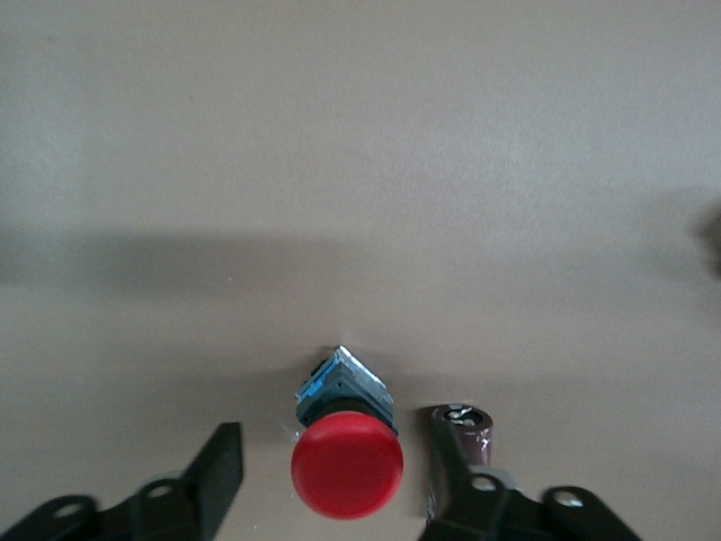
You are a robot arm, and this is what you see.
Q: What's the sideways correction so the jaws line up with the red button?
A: right 0.005 m
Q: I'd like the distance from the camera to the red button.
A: roughly 0.144 m
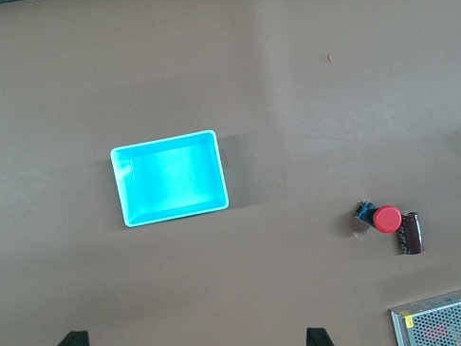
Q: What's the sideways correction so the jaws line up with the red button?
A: right 0.234 m
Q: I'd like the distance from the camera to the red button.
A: roughly 0.500 m
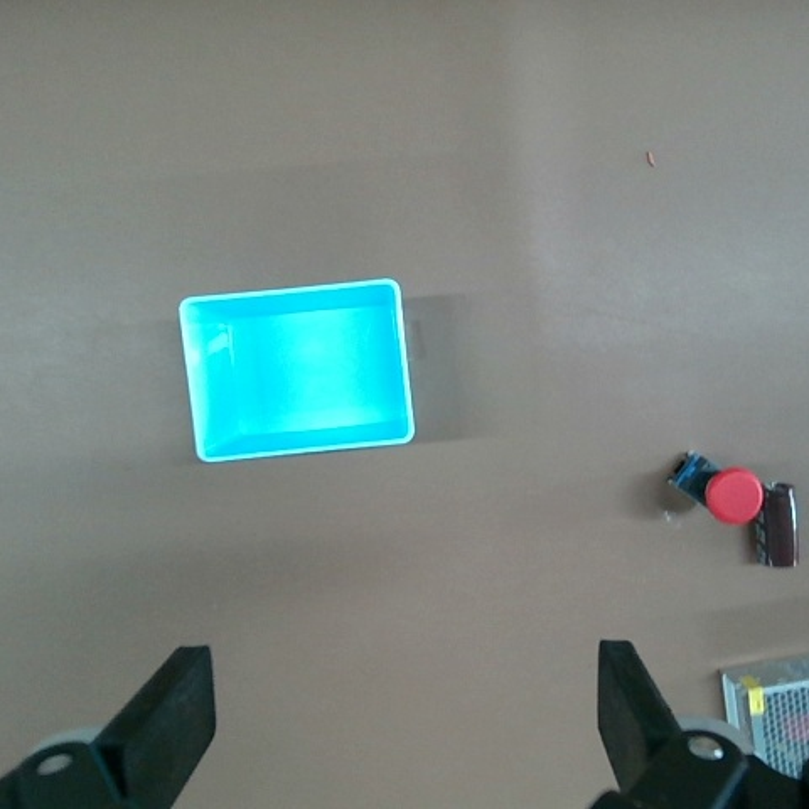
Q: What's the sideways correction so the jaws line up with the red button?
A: right 0.201 m
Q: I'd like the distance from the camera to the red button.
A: roughly 0.436 m
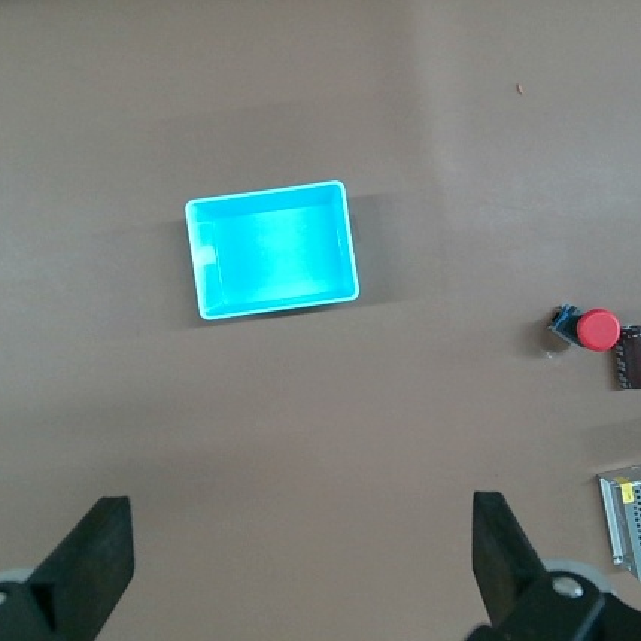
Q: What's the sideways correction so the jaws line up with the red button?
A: right 0.239 m
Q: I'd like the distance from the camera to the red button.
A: roughly 0.517 m
